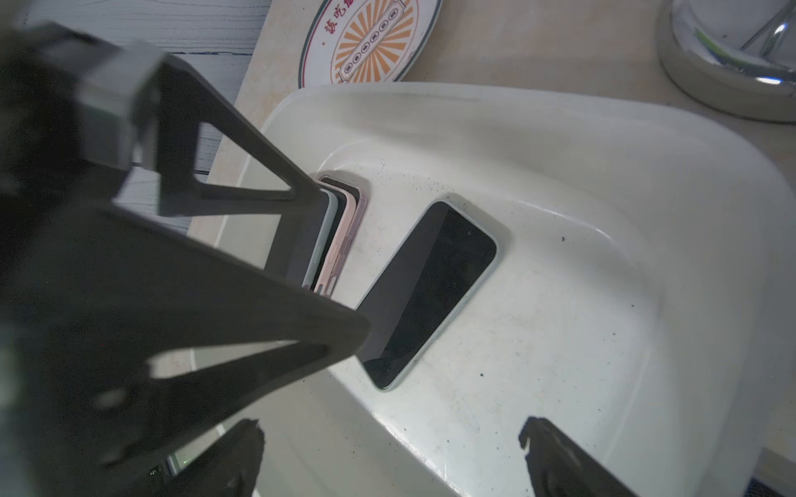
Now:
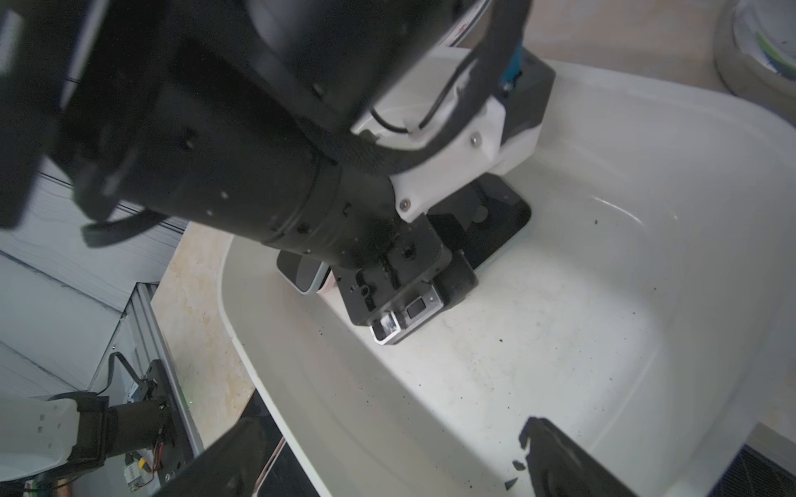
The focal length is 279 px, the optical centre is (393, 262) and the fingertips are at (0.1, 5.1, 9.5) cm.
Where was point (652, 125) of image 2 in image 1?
[598, 141]
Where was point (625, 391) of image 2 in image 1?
[616, 422]
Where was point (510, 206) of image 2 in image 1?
[476, 240]
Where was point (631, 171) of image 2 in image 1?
[591, 186]
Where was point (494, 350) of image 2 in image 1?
[476, 386]
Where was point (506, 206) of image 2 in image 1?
[473, 241]
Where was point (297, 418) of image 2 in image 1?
[270, 477]
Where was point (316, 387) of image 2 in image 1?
[296, 444]
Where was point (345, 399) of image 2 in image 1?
[329, 453]
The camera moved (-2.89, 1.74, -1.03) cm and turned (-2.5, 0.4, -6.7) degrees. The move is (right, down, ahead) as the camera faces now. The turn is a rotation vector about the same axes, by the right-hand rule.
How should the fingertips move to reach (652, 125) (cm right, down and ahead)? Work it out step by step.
Match in image 1: (598, 141)
Lens distortion: small
Without the rotation = (598, 141) rotated by (2.5, -0.4, 6.7) degrees = (612, 152)
Disparity in x = 612 - 652 = -40 px
Pixels from centre = 612 - 393 = 219 px
Depth = (focal length * move right - pixels from centre * move ahead) / disparity = (279 * (-2.89) - 219 * (-1.03)) / (-40) = (-806.31 - (-225.57)) / (-40) = -580.74 / (-40) = 14.5 cm
Right of the camera ≈ 13.5 cm
Down from the camera ≈ -6.7 cm
Offset = (right, down, depth) - fingertips = (13.5, -6.7, 14.5) - (0.1, 5.1, 9.5) = (13.4, -11.8, 5.0) cm
Between the fingers? no
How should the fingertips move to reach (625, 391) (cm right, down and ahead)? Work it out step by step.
Match in image 1: (616, 422)
Lens distortion: small
Without the rotation = (616, 422) rotated by (2.5, -0.4, 6.7) degrees = (588, 429)
Disparity in y = 429 - 391 = 38 px
Pixels from centre = 429 - 262 = 167 px
Depth = (focal length * move down - pixels from centre * move ahead) / disparity = (279 * 1.74 - 167 * (-1.03)) / 38 = (485.46 - (-172.01)) / 38 = 657.47 / 38 = 17.3 cm
Right of the camera ≈ 14.4 cm
Down from the camera ≈ 7.4 cm
Offset = (right, down, depth) - fingertips = (14.4, 7.4, 17.3) - (0.1, 5.1, 9.5) = (14.3, 2.3, 7.8) cm
Between the fingers? no
